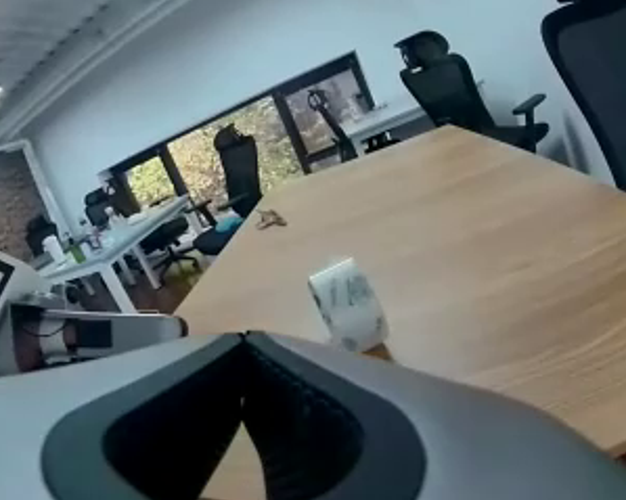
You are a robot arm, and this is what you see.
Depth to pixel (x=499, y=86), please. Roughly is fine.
1.8 m.

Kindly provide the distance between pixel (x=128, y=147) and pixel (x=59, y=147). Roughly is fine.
1.1 m.

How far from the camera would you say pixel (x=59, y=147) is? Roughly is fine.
3.0 m.

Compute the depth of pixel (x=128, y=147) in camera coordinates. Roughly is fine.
3.0 m.

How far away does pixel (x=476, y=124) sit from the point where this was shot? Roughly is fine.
1.4 m.

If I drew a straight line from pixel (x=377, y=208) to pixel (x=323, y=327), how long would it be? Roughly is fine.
0.4 m.

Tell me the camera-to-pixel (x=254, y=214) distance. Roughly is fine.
1.0 m.

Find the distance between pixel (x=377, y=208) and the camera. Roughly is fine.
0.7 m.

